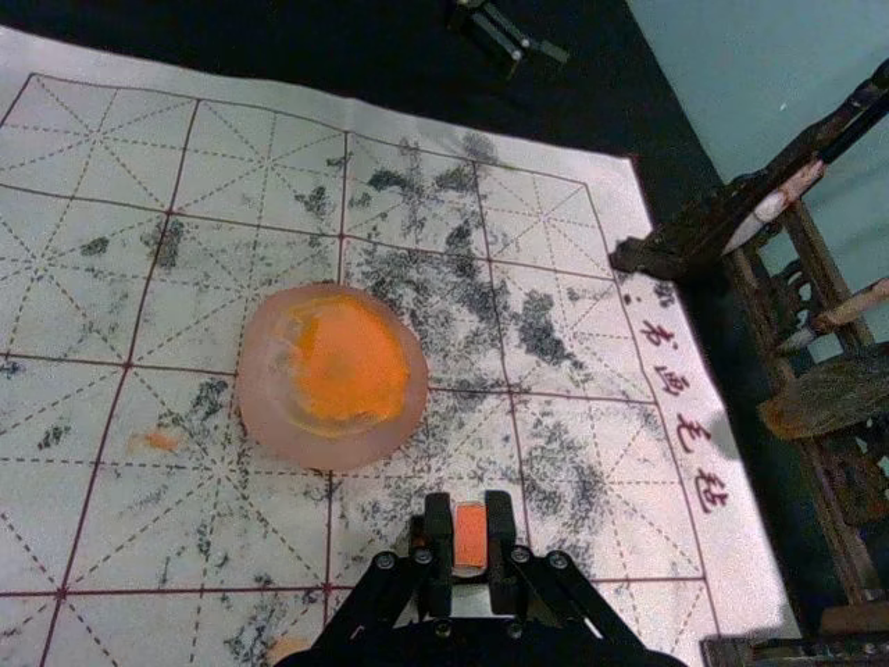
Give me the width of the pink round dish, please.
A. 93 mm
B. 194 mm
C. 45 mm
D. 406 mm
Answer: A
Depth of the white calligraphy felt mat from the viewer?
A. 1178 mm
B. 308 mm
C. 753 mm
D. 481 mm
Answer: B
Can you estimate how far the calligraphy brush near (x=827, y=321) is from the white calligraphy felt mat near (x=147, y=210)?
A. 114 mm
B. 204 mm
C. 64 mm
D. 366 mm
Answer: D
